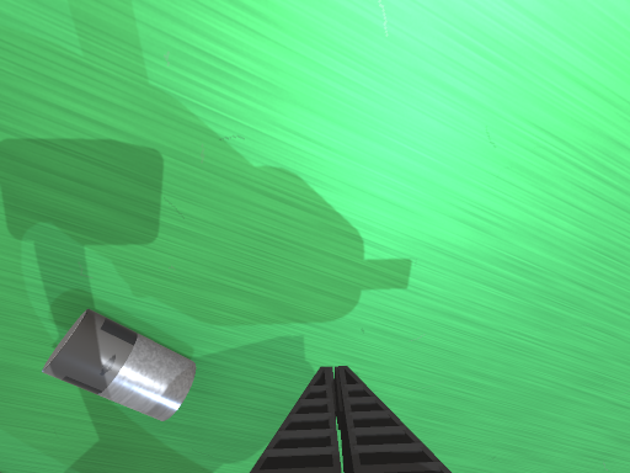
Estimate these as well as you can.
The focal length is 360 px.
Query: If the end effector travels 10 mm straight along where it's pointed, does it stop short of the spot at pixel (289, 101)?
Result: yes
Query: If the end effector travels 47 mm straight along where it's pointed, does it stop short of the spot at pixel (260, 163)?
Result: no
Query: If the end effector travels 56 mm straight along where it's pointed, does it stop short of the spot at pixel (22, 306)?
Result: no
